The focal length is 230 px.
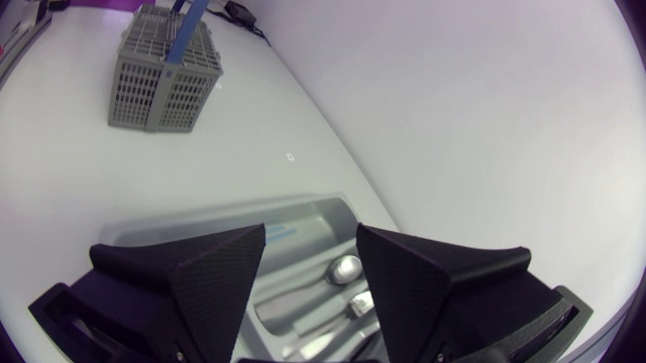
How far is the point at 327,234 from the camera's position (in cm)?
38.5

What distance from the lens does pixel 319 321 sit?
24.1 centimetres

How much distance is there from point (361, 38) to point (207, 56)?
1.855ft

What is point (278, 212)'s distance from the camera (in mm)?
295

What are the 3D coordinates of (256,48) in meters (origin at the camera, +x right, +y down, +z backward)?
(-0.226, -0.484, -0.806)

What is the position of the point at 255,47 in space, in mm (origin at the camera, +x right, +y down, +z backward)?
(-229, -485, -800)

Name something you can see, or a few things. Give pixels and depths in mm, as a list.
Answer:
- spoon [343, 267]: 327 mm
- basket [162, 66]: 201 mm

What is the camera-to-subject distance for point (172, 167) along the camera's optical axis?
26.6 centimetres

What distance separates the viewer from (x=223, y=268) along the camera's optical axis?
0.232 feet

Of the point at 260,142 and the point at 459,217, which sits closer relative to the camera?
the point at 260,142

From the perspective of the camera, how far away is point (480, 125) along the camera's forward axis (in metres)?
0.452

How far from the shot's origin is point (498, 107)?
16.44 inches

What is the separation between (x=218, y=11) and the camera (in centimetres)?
86.8

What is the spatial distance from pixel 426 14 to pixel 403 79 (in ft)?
0.765

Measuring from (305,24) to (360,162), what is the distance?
0.616m

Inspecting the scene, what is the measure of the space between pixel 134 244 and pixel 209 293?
181 mm

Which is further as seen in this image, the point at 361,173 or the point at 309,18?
the point at 309,18

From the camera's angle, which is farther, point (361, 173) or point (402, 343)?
point (361, 173)
